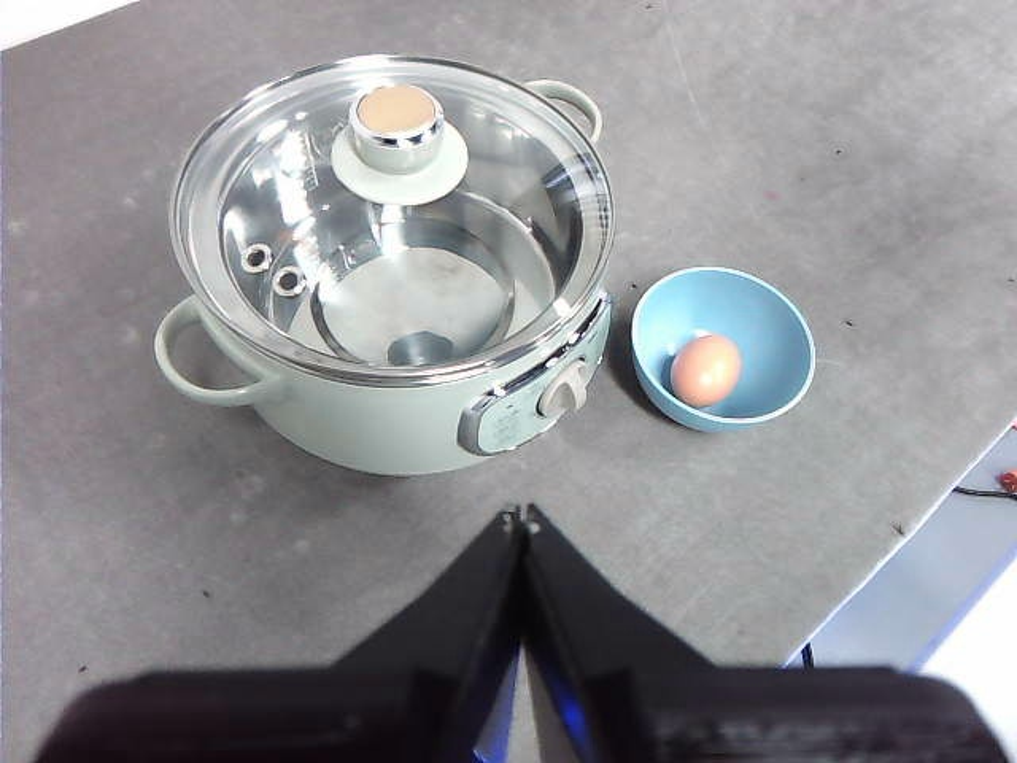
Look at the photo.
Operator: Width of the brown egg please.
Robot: 44mm
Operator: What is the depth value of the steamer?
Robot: 509mm
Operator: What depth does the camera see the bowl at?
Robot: 486mm
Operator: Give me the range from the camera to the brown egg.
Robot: 473mm
